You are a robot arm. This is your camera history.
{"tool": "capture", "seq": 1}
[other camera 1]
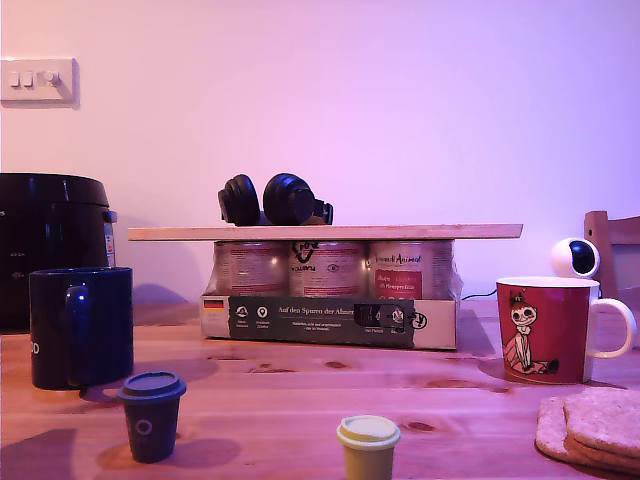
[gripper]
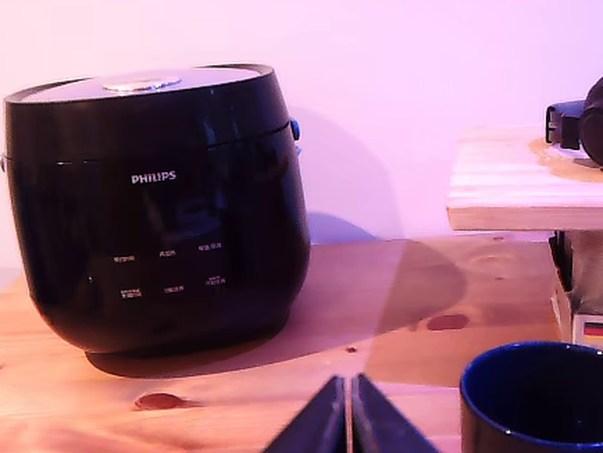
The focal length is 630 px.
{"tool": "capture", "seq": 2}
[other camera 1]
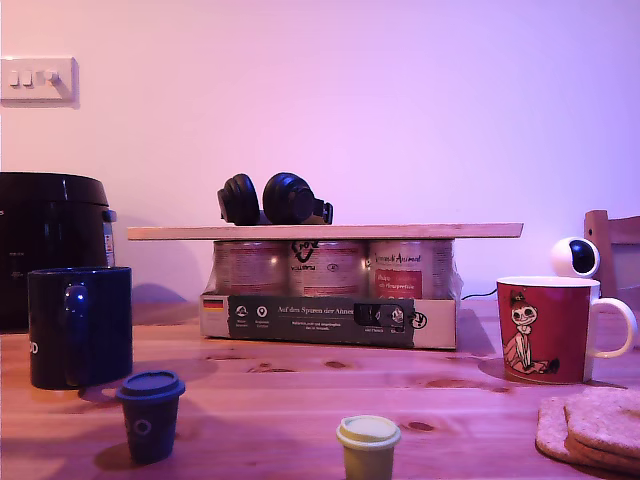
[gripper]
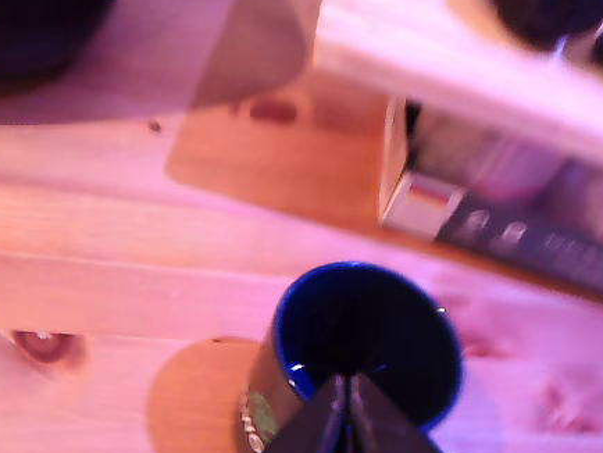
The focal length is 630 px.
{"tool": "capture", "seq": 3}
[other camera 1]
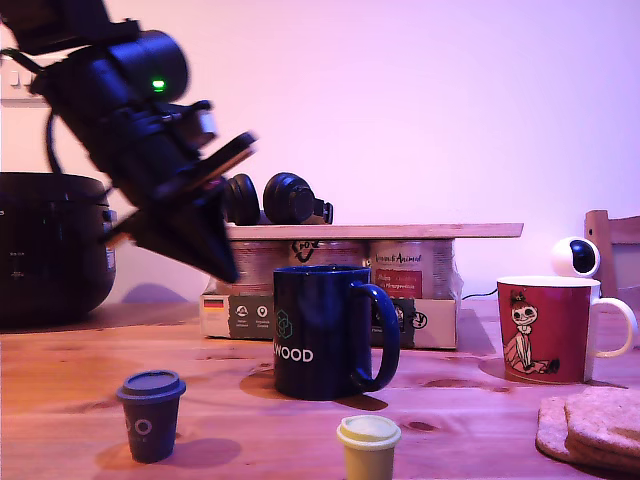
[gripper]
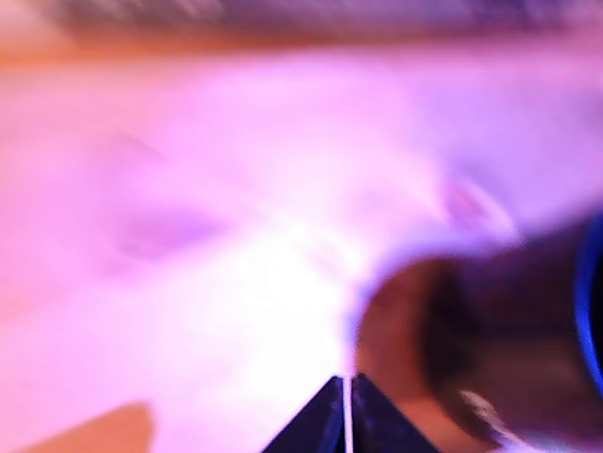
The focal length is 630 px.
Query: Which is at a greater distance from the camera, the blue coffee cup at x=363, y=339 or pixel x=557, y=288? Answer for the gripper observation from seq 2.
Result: Pixel x=557, y=288.
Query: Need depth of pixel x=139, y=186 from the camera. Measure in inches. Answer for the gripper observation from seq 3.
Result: 9 inches.
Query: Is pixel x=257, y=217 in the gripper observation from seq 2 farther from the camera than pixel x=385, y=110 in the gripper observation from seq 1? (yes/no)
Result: No.
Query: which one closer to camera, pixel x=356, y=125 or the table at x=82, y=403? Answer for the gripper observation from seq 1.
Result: The table at x=82, y=403.
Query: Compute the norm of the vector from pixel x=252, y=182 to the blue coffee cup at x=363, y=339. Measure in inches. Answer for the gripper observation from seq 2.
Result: 7 inches.
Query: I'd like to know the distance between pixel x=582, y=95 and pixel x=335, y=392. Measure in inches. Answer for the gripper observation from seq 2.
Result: 12 inches.
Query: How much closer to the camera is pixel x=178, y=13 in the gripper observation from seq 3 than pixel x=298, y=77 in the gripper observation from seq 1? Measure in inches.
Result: 19 inches.
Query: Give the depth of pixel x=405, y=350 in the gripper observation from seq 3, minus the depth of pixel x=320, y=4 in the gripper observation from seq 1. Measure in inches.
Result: -17 inches.
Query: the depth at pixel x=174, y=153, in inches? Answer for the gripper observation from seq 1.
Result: 17 inches.
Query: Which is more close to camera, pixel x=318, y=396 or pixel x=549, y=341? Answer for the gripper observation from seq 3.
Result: Pixel x=318, y=396.
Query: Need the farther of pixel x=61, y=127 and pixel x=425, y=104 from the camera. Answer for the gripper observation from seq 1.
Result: Pixel x=425, y=104.
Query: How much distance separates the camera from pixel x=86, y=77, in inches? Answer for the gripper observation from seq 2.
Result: 18 inches.
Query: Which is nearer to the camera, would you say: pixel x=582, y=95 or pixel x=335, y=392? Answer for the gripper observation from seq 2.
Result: Pixel x=335, y=392.
